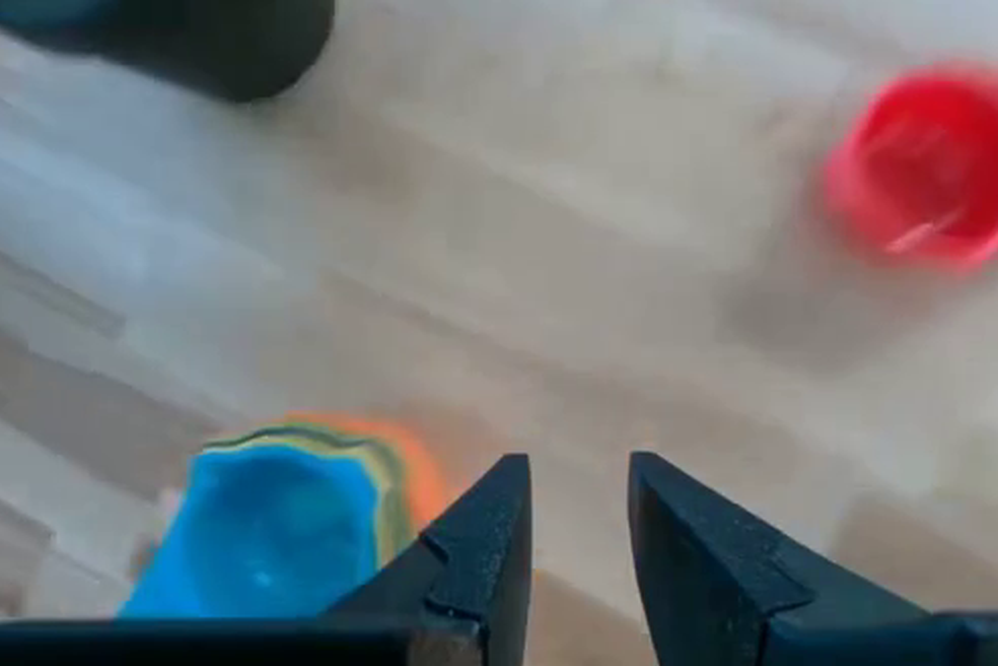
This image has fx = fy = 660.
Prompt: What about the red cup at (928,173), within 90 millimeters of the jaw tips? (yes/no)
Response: no

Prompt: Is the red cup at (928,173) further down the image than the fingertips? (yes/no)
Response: no

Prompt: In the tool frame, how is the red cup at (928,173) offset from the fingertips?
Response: right 128 millimeters / up 39 millimeters / forward 137 millimeters

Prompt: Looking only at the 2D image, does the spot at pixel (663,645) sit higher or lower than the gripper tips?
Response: lower

